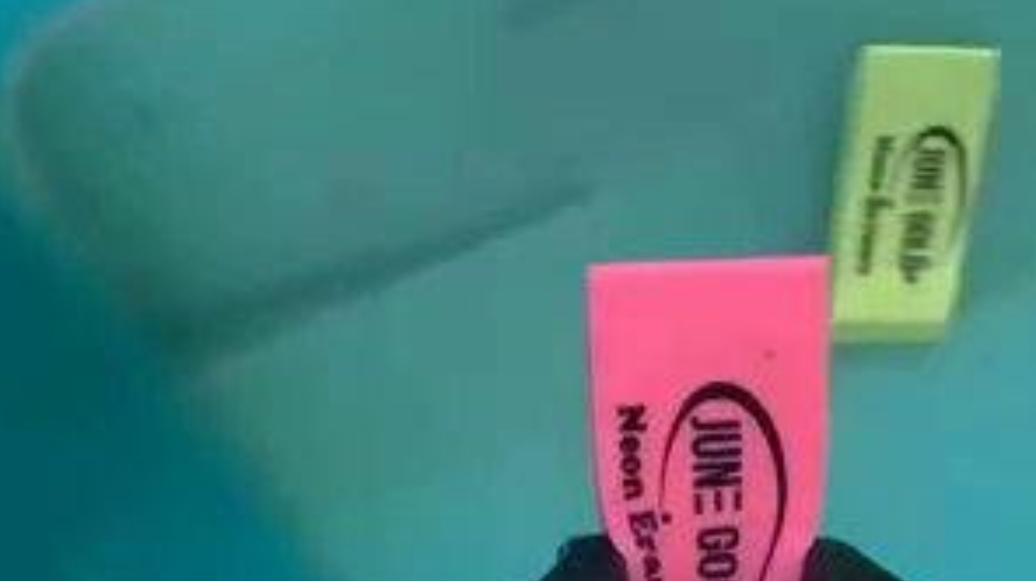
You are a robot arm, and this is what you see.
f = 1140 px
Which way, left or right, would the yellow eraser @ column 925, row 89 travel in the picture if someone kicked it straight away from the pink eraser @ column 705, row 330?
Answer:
Right
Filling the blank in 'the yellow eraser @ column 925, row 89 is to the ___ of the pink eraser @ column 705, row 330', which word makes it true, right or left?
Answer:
Right
